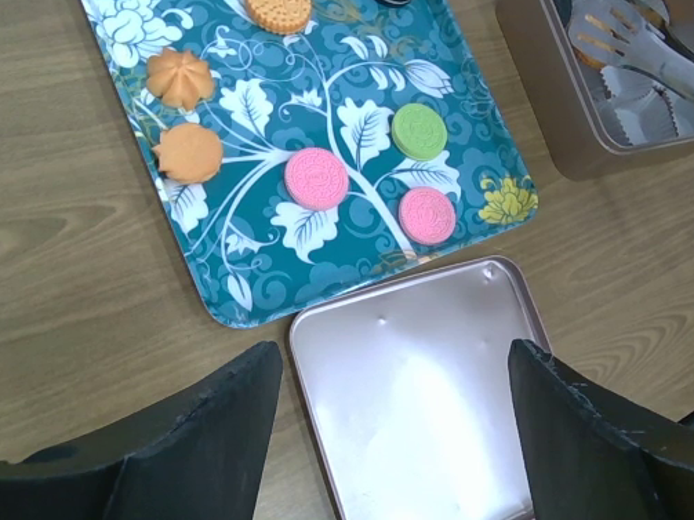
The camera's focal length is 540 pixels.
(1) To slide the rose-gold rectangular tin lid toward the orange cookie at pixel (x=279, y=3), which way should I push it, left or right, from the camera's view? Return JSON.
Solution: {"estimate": "left"}
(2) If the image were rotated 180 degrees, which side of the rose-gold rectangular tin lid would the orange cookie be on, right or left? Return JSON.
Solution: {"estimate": "right"}
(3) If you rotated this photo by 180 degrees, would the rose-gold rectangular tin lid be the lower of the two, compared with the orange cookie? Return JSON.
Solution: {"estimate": "no"}
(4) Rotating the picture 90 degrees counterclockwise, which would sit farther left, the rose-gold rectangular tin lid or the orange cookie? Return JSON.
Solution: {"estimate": "the orange cookie"}
